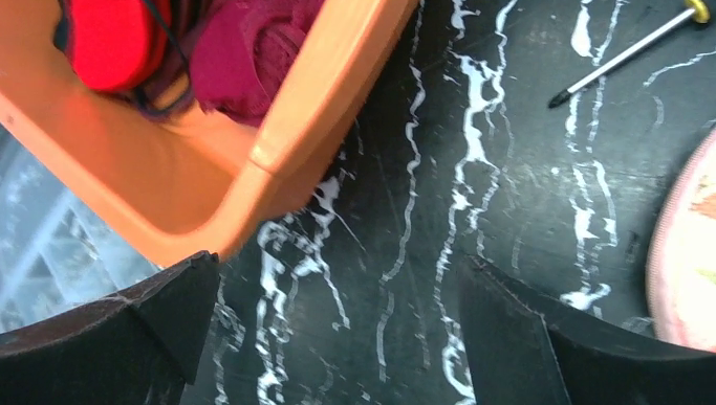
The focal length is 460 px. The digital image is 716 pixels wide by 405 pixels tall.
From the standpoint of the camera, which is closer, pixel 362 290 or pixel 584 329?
pixel 584 329

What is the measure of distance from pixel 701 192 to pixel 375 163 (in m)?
0.167

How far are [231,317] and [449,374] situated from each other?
0.161 metres

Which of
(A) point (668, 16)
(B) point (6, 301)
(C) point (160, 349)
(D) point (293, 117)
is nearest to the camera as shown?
(C) point (160, 349)

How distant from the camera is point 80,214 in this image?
0.397 m

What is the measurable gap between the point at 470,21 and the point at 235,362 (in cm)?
27.6

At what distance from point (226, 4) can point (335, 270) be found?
0.574ft

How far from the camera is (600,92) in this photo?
23.6cm

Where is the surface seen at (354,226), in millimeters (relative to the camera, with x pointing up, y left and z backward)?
(-15, 2, -291)

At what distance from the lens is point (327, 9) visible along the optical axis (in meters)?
0.182

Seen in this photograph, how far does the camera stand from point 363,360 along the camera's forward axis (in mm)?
282

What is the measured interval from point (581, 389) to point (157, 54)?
1.069 ft

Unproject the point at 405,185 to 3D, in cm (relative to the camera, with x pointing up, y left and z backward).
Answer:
(1.0, -2.9, -27.8)

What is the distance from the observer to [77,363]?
0.238 feet

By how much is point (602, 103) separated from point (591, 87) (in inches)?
0.40

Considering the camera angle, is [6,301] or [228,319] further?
[6,301]

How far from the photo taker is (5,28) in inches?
14.24

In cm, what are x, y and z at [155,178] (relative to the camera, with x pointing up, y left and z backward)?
(1.4, 12.0, -26.9)

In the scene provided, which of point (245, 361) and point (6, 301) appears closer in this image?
point (245, 361)

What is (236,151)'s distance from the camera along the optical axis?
323mm

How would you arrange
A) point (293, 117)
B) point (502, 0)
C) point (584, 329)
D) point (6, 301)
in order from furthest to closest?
point (6, 301) > point (502, 0) > point (293, 117) > point (584, 329)

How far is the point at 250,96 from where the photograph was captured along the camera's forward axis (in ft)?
0.801

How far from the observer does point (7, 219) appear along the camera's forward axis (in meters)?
0.456
